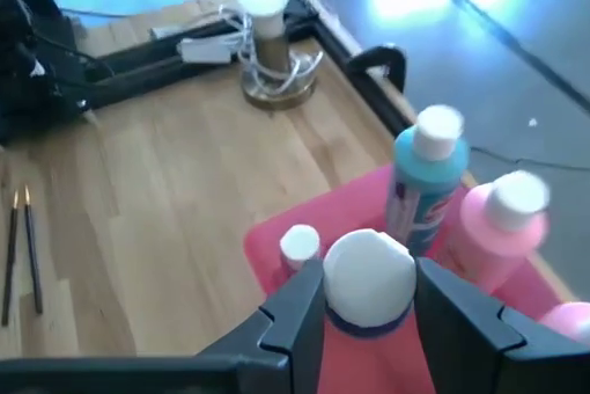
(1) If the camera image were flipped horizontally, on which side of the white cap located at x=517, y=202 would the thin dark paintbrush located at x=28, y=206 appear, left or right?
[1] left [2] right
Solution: [2]
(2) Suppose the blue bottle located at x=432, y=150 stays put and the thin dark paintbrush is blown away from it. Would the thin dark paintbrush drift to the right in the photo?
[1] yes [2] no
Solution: [2]
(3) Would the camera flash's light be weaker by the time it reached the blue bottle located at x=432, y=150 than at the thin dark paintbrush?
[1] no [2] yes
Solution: [1]
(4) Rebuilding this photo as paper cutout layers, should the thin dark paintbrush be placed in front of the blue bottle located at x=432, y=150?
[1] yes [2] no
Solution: [2]
